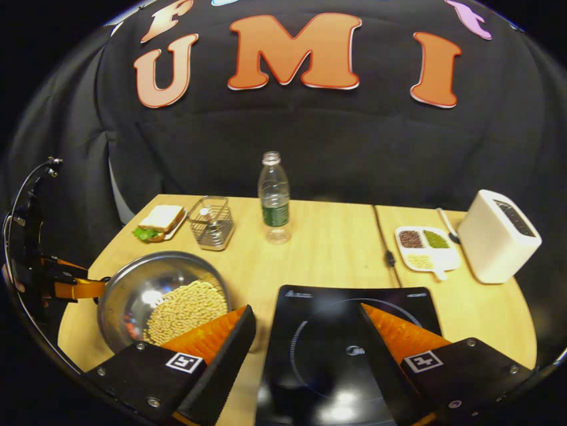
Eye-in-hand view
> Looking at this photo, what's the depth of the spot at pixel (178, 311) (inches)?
roughly 11.0 inches
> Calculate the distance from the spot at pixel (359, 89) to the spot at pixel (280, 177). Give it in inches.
roughly 12.5 inches
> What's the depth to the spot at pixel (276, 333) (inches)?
roughly 9.8 inches
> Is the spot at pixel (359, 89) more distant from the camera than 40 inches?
nope
